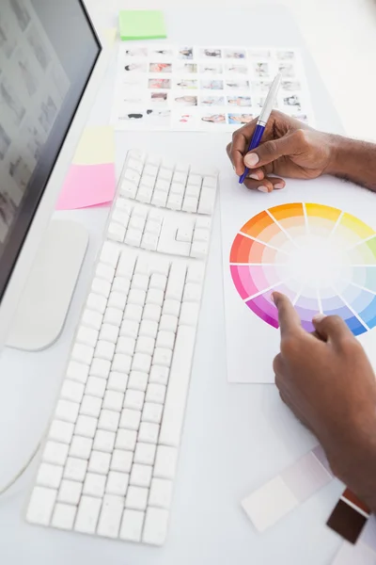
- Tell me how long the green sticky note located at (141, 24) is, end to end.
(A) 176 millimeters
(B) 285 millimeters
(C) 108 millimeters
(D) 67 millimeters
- (D) 67 millimeters
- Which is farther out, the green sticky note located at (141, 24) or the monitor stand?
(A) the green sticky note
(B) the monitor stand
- (A) the green sticky note
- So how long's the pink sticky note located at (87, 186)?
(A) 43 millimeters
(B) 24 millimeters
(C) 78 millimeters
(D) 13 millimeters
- (C) 78 millimeters
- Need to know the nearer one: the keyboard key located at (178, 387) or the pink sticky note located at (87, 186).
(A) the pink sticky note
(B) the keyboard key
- (B) the keyboard key
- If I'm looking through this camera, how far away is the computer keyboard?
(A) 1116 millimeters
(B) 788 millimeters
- (B) 788 millimeters
